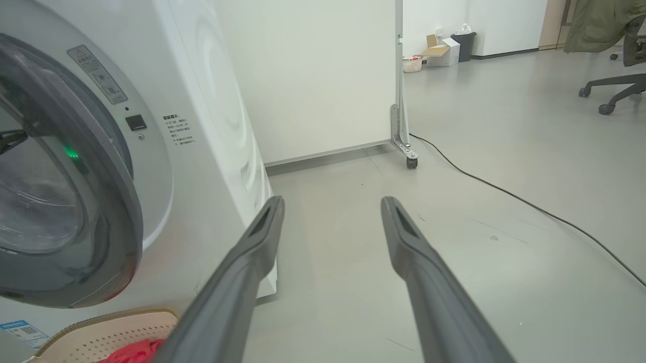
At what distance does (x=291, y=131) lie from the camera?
93.1cm

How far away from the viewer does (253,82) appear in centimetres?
82.5

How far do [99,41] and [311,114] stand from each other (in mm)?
689

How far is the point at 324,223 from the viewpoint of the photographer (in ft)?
2.47

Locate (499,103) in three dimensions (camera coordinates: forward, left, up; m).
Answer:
(1.369, -0.995, 0.554)

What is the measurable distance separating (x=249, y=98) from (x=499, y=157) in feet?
3.01

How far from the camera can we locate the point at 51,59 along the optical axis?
27.4 cm

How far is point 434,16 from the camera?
103.70 inches

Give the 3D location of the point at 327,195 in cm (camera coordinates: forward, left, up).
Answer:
(87.8, -1.5, 2.3)

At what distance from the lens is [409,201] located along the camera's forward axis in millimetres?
773

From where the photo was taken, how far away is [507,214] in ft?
2.15

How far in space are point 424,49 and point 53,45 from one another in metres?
3.30

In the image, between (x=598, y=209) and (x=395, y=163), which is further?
(x=395, y=163)

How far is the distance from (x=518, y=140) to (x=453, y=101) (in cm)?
68.2

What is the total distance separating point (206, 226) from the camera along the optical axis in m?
0.42

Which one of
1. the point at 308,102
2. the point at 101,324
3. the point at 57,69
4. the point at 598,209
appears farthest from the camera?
the point at 308,102

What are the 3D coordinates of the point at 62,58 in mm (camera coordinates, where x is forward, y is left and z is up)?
(275, 309, 171)

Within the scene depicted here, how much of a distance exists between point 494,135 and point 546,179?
1.244 ft

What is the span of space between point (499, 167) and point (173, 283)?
1.00 m

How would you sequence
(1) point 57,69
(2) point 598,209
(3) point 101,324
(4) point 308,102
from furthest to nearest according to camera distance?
1. (4) point 308,102
2. (2) point 598,209
3. (3) point 101,324
4. (1) point 57,69

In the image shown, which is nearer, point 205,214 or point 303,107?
point 205,214

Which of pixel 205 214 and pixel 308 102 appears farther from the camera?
pixel 308 102

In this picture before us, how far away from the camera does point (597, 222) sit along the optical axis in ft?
1.85
